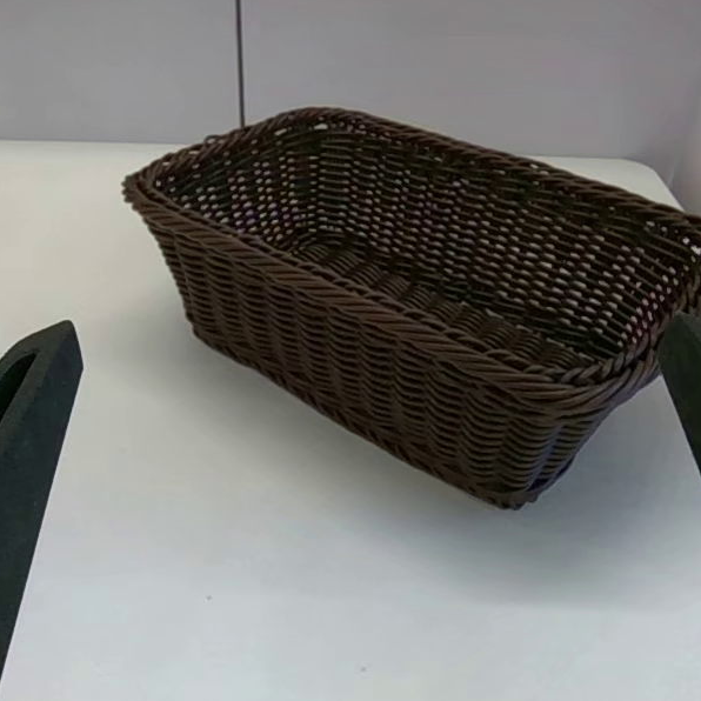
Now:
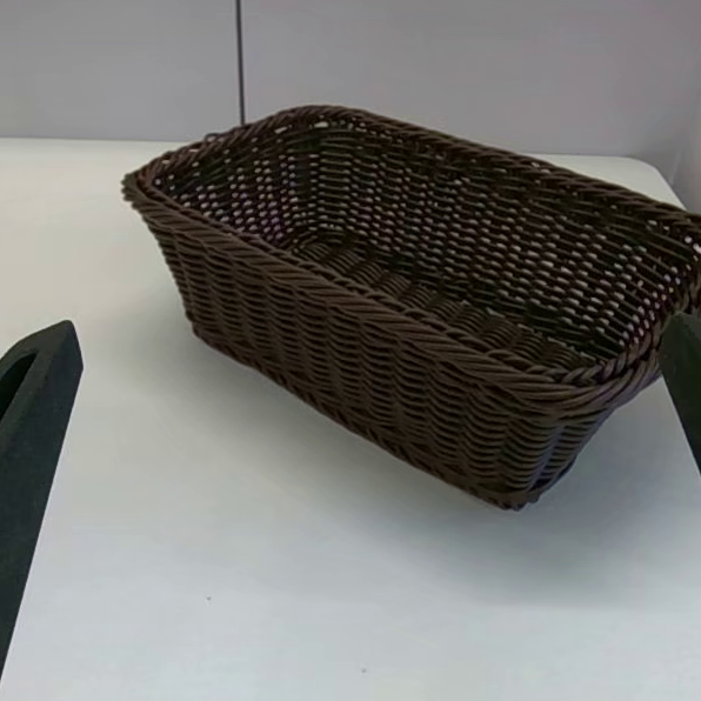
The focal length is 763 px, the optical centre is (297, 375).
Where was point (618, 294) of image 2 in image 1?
[616, 295]
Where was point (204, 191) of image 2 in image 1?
[204, 192]
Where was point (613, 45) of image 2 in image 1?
[612, 47]
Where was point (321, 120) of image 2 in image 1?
[321, 122]
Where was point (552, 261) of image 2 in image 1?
[550, 262]
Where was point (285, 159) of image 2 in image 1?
[284, 161]
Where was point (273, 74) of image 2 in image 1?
[272, 75]
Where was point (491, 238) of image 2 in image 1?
[489, 239]
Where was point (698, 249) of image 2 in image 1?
[695, 250]
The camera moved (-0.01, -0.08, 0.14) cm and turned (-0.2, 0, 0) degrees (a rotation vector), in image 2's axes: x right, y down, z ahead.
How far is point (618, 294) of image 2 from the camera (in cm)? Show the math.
Match in image 1: (616, 295)
Lens distortion: small
Without the rotation = (616, 295) rotated by (0.2, 0, 0) degrees = (616, 292)
Parallax in x = 616 − 618 = -2 px, too small to triangulate
Depth ≈ 41.9 cm
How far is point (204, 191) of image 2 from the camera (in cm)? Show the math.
Match in image 1: (204, 192)
Lens distortion: small
Without the rotation = (204, 192) rotated by (0.2, 0, 0) degrees = (204, 189)
Parallax in y = 189 − 191 = -2 px, too small to triangulate
Depth ≈ 45.4 cm
